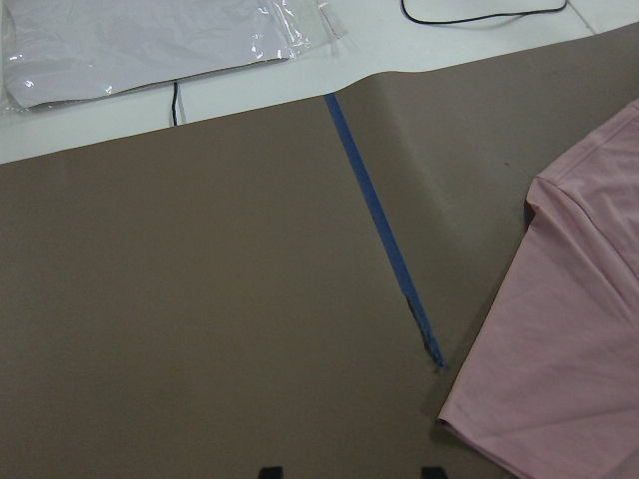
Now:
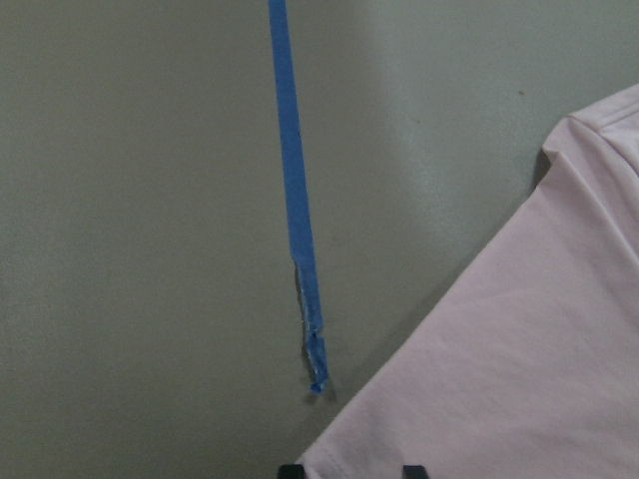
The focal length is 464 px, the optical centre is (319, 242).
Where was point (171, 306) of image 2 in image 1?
[344, 334]
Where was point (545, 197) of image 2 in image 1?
[534, 232]
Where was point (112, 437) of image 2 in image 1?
[339, 411]
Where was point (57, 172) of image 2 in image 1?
[242, 262]
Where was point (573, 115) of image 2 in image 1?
[539, 176]
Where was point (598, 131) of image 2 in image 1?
[556, 184]
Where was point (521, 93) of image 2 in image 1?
[507, 164]
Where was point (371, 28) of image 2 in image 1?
[405, 130]
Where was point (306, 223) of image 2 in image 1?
[404, 270]
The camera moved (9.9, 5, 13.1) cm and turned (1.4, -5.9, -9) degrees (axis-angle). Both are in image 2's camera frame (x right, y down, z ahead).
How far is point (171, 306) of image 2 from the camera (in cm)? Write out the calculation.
In image 1: (344, 334)
Lens distortion: small
Corrected for the turn = (344, 334) rotated by (-1.4, 5.9, 9) degrees = (377, 353)
Shift in x = 377 - 171 = 206 px
Pixels from centre = 377 - 319 = 58 px
Depth = (focal length · move right - pixels from centre · move ahead) / shift = (464 · 9.9 - 58 · 13.1) / 206 = (4593.6 - 759.8) / 206 = 3833.8 / 206 = 18.6 cm
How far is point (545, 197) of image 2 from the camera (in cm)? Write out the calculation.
In image 1: (534, 232)
Lens distortion: small
Corrected for the turn = (534, 232) rotated by (-1.4, 5.9, 9) degrees = (593, 283)
Shift in y = 283 - 197 = 86 px
Pixels from centre = 283 - 242 = 41 px
Depth = (focal length · move down - pixels from centre · move ahead) / shift = (464 · 5 - 41 · 13.1) / 86 = (2320 - 537.1) / 86 = 1782.9 / 86 = 20.7 cm
